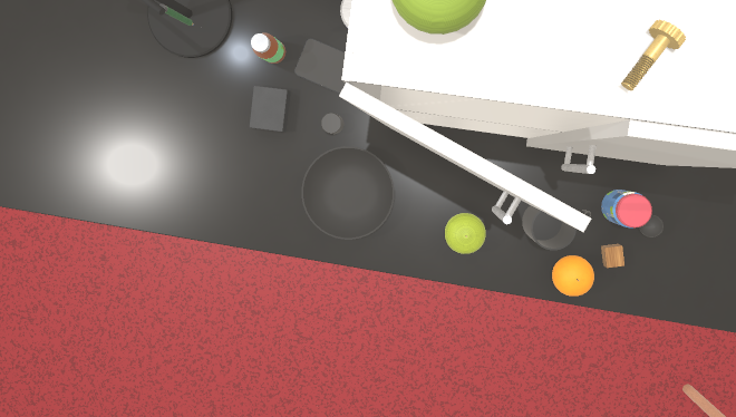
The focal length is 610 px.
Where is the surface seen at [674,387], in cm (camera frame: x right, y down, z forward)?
(87.6, 51.1, 171.8)

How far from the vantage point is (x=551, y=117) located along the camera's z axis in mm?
795

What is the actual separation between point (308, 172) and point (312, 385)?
94.3cm

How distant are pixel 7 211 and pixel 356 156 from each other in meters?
1.321

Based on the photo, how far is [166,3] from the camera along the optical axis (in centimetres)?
102.3

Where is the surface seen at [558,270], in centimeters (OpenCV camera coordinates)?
(33.2, 10.8, 105.3)

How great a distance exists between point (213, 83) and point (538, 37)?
76.7 cm

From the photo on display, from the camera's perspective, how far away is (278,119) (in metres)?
1.106

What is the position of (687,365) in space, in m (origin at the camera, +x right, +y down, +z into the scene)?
(0.911, 0.446, 1.709)

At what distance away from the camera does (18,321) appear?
1.915 m

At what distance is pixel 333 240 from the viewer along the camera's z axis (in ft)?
3.747

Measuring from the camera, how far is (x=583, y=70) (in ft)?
1.674

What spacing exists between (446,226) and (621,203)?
0.295 m

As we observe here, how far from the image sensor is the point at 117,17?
115.0 cm

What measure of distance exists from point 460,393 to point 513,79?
1433 millimetres

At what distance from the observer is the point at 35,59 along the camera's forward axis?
117.4cm

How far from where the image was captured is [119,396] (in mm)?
1901
